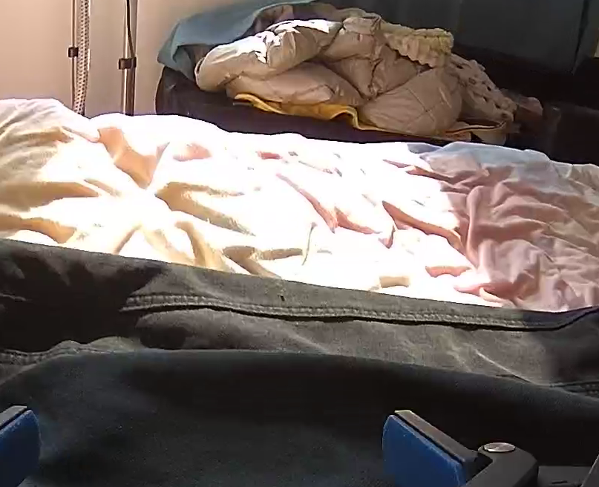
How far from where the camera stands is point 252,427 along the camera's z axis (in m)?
0.23

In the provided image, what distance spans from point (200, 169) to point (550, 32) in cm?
185.7

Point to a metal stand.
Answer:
(82, 7)

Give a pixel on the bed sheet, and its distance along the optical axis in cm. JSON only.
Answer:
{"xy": [217, 200], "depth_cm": 42.7}

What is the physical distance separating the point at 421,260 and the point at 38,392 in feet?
1.12

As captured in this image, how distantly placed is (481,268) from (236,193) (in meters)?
0.22

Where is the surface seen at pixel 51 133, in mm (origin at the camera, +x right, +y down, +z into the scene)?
(-203, -94, 425)

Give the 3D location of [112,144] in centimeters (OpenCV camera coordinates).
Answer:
(-16.1, -8.8, 46.2)

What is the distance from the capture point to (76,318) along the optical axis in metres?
0.28

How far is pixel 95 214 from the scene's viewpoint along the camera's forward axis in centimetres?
37.2

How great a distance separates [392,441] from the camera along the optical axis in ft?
0.44

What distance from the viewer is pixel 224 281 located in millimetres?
334

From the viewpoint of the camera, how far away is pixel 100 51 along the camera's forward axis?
4.456 ft

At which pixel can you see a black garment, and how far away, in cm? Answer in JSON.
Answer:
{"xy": [142, 378], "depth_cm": 23.0}

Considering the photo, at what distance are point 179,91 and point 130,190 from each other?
2.949ft

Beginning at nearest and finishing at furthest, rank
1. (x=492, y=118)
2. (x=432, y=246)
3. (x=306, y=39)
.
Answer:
(x=432, y=246)
(x=306, y=39)
(x=492, y=118)

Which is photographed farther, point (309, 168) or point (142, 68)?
point (142, 68)

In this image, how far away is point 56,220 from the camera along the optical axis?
358 millimetres

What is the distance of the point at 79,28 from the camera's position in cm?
124.5

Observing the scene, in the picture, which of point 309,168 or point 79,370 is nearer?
point 79,370
